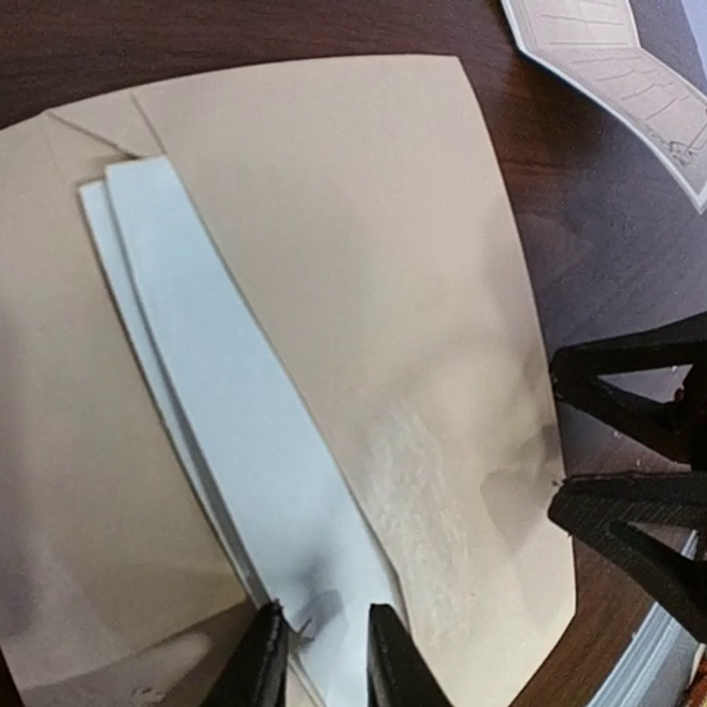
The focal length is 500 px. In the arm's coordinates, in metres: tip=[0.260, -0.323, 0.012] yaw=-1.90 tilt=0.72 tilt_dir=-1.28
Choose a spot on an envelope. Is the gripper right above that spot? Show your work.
Envelope: pixel (343, 183)
Going straight down, the gripper lands at: (311, 614)
Error right in the image ≈ 0.007 m
Error up in the image ≈ 0.091 m
Image right, in the arm's axes = (cos(yaw), sin(yaw)) = (cos(-1.90), sin(-1.90)) = (-0.323, -0.946)
Image up, in the arm's axes = (-sin(yaw), cos(yaw)) = (0.946, -0.323)
Move = error right × image right + error up × image up = 0.007 × (-0.323, -0.946) + 0.091 × (0.946, -0.323) = (0.084, -0.036) m
Target = tip + move = (0.260, -0.323) + (0.084, -0.036) = (0.344, -0.359) m
Distance to move = √(0.084² + (-0.036)²) = 0.091 m
Lined up (within 0.02 m)? 0.091 ≥ 0.02, so no
